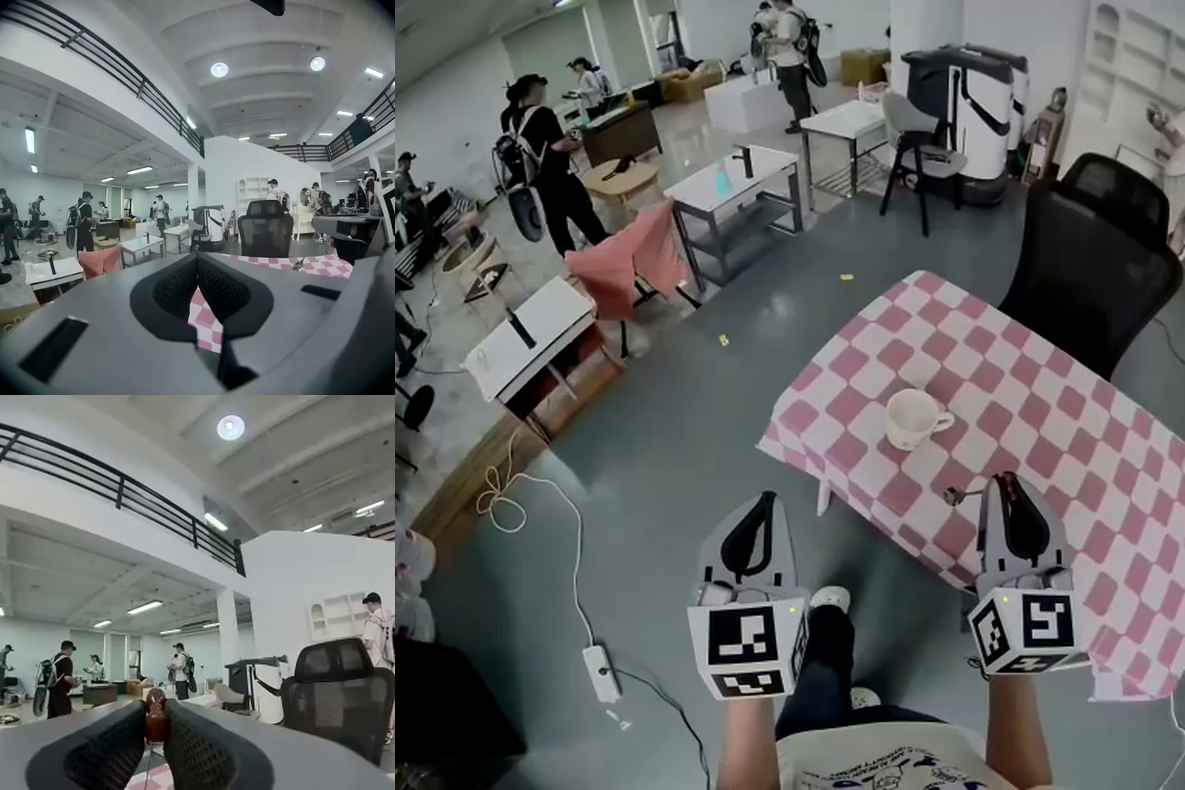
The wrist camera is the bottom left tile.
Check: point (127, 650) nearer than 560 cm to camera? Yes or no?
No.
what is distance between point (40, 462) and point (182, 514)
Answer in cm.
255.5 cm.
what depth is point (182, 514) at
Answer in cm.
360.8 cm.
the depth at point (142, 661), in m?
7.311 m.
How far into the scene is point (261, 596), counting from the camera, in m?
4.102 m.
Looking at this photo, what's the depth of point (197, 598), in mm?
4660 mm.
